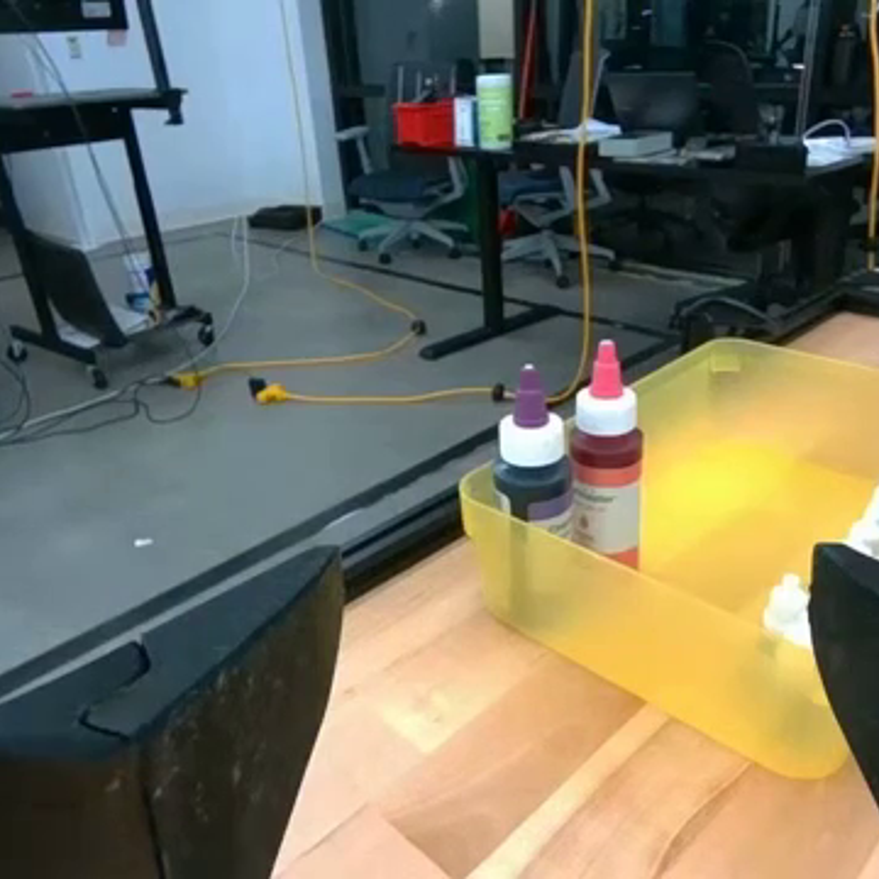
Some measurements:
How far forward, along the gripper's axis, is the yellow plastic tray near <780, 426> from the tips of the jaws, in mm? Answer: 381
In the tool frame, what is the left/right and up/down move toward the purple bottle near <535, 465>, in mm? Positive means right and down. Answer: 1, 66
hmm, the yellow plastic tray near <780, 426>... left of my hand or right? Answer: right
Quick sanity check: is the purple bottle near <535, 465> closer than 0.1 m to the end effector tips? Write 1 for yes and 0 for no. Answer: 0
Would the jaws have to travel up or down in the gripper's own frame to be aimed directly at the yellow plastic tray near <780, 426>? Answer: down
